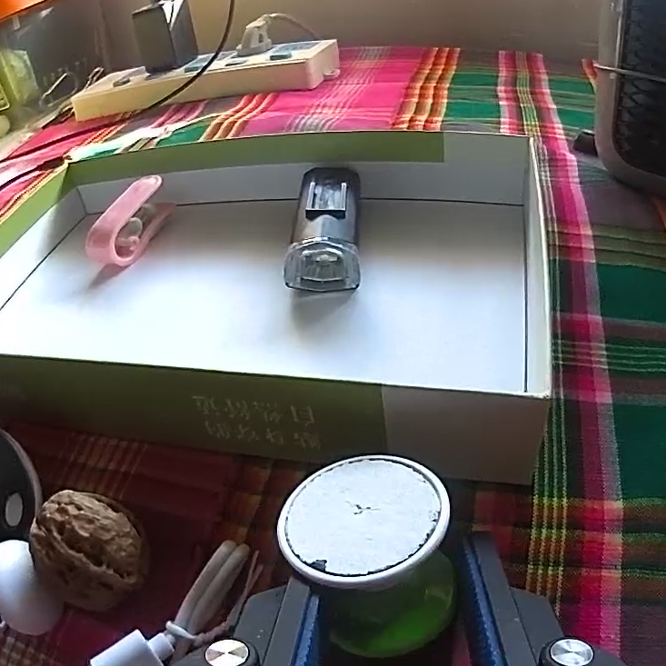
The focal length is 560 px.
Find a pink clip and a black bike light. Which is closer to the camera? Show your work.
Pink clip: pixel (123, 221), depth ≈ 21.5 cm
Black bike light: pixel (322, 229), depth ≈ 19.2 cm
Depths: 19.2 < 21.5
Answer: black bike light
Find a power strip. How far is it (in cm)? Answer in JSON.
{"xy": [209, 84], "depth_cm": 38.7}
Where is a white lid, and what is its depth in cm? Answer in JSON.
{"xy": [362, 521], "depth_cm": 10.5}
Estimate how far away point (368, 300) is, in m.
0.197
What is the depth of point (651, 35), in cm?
18.2
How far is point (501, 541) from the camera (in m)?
0.135
